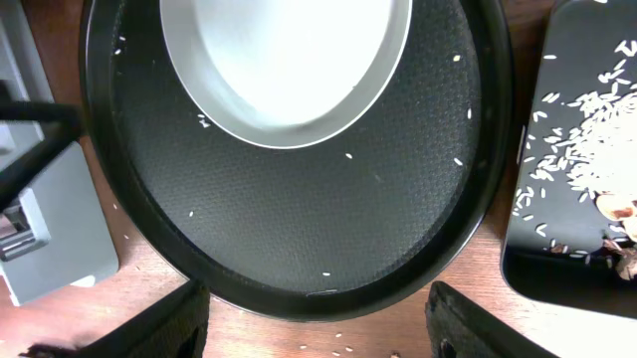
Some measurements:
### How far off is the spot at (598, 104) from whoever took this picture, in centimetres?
~19 cm

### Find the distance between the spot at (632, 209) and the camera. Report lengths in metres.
~0.20 m

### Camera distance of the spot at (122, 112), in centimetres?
~32 cm

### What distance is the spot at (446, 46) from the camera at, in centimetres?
~21 cm

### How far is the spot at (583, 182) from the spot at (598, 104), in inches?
~2 in

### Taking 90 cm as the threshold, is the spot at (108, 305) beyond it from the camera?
Nope

